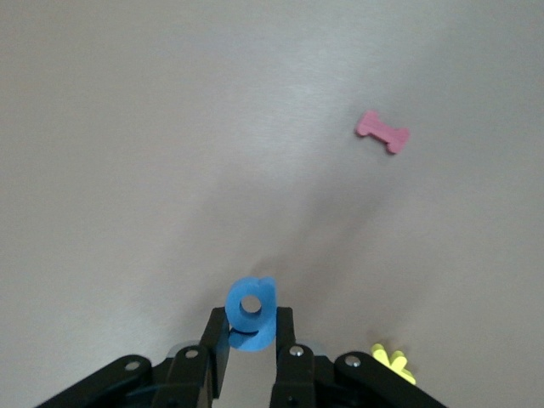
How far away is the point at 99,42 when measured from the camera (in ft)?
0.72

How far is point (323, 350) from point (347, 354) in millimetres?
113

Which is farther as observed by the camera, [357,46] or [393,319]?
[393,319]

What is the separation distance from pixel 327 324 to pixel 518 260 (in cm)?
13.7

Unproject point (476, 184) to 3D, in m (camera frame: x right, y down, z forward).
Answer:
(0.134, -0.014, 0.216)

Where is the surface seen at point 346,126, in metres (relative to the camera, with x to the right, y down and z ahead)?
(0.048, -0.052, 0.216)

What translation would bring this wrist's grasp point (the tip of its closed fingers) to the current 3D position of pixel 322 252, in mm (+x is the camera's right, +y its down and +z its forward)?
(44, -27, 64)

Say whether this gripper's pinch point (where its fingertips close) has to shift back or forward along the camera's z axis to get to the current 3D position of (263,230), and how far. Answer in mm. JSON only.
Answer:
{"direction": "forward", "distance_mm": 65}

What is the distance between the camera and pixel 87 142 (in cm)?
22.8

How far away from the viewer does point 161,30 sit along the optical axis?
8.50 inches

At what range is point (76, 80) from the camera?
22.4 centimetres

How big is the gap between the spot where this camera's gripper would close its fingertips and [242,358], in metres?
0.10

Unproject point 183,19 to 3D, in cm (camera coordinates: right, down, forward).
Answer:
(-6.0, -12.2, 21.4)

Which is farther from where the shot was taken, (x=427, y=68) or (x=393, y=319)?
(x=393, y=319)

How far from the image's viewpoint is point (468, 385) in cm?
23.3

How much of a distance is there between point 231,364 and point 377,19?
257 millimetres

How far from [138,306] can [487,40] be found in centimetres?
29.7

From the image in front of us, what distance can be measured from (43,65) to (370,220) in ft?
0.81

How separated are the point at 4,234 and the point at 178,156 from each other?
0.14 m

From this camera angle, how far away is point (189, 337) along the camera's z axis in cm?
24.2

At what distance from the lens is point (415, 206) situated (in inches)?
8.68

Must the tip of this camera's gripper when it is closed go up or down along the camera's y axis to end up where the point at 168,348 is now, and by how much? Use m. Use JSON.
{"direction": "down", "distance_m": 0.047}

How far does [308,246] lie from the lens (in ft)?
0.75

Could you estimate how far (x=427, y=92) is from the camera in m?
0.21
